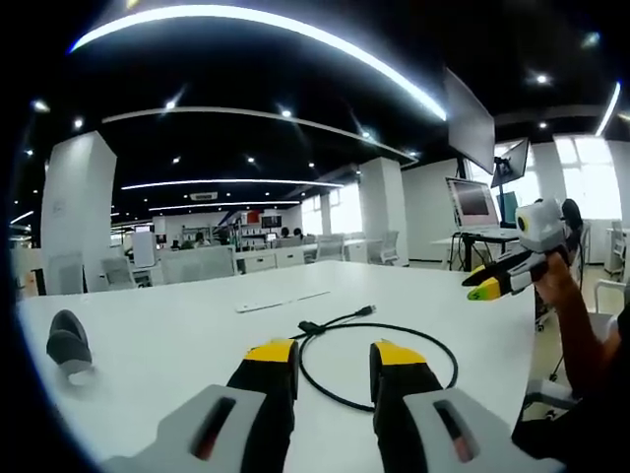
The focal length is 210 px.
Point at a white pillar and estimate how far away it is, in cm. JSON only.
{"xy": [381, 177], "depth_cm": 476.5}
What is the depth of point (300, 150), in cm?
454.9
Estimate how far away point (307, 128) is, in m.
3.67
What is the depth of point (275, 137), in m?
3.81
